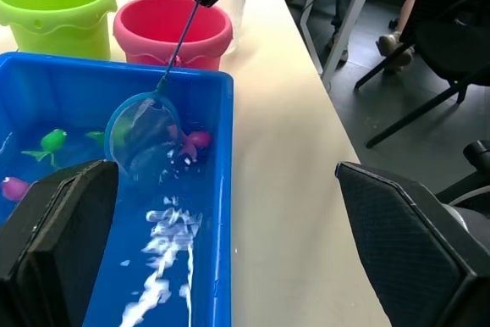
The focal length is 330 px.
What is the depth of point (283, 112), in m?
0.368
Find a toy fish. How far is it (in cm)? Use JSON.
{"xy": [14, 187], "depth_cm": 22.6}
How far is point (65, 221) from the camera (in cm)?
6.1
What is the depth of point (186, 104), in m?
0.267
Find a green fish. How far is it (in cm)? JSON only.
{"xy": [52, 142], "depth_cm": 26.6}
